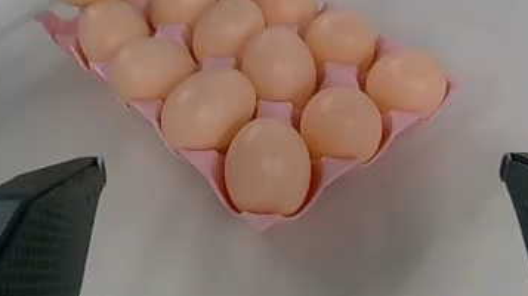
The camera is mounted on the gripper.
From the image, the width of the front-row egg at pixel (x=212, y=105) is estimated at 44 millimeters.
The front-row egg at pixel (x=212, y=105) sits 279 millimeters from the camera.
